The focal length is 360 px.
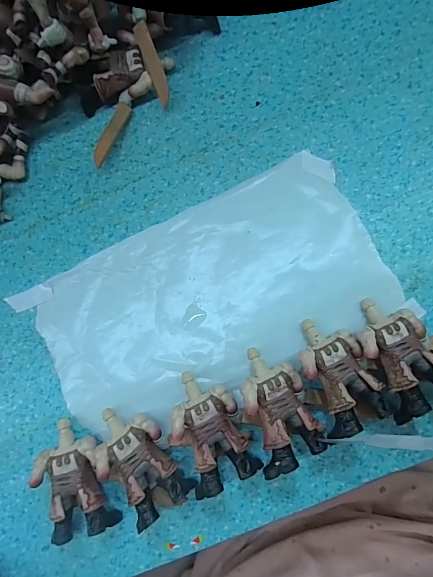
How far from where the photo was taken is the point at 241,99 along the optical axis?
0.22 meters

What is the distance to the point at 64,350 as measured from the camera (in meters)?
0.22

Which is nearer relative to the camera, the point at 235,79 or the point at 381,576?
the point at 235,79

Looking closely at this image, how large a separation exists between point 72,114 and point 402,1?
0.706ft

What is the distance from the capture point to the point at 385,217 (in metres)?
0.20

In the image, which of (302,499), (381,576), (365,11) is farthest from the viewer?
(381,576)

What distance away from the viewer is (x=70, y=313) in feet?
0.71

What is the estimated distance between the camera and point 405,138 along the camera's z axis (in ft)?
0.68

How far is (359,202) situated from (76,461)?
21.4 cm

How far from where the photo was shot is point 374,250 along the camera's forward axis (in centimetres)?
20.3

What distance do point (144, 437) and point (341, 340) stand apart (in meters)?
0.12

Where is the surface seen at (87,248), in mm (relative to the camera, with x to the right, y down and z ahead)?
(-80, -25, 223)

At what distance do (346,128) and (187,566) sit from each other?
369 mm

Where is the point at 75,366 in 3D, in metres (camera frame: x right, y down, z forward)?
(-0.085, 0.047, 0.214)

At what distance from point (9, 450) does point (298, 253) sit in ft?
0.68

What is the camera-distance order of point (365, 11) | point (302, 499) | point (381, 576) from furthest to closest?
point (381, 576), point (365, 11), point (302, 499)

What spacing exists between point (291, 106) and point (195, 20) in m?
0.08

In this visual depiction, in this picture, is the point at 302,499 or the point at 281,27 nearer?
the point at 302,499

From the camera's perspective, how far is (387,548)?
270 millimetres

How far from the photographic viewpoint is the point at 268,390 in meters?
0.18

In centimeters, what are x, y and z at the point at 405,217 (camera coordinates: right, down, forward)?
(10.8, -4.0, 20.4)

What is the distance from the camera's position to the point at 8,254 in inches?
8.94

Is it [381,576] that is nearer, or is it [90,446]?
[90,446]
